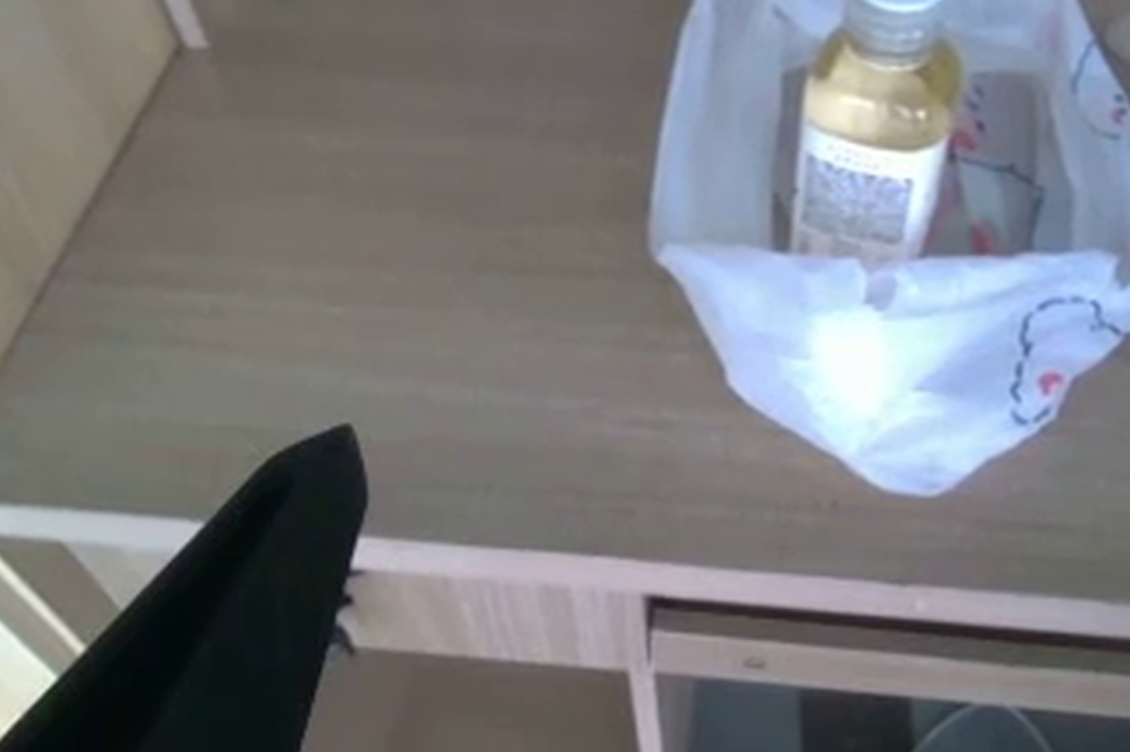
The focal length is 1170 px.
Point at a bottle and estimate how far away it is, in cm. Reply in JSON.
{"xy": [883, 78], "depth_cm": 45.6}
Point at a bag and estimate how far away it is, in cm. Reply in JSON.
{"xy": [914, 362], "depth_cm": 45.4}
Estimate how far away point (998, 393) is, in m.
0.494
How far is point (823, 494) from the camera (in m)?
0.525
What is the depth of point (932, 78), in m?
0.459
